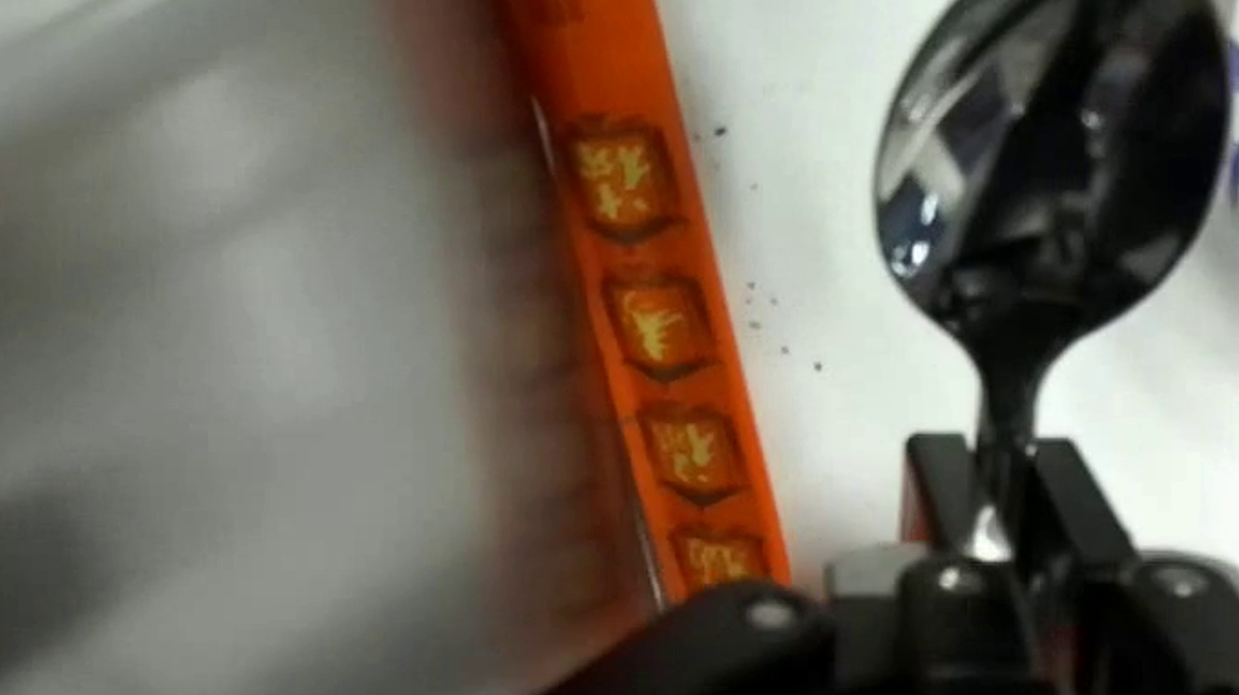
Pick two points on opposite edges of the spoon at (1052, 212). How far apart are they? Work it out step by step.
Actual size: about 3.5 cm
Edges: (889, 113), (1161, 279)
Apparent size = sqrt((1161 - 889)^2 + (279 - 113)^2) = 319 px
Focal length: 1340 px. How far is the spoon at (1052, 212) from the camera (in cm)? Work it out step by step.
Distance from the camera = focal length * actual size / apparent size = 1340 * 3.5 / 319 = 14.7 cm
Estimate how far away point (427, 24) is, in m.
0.198
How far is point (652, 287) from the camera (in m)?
0.232
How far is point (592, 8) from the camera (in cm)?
20.7
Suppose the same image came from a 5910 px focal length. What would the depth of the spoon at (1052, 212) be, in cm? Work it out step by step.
Distance from the camera = focal length * actual size / apparent size = 5910 * 3.5 / 319 = 64.8 cm
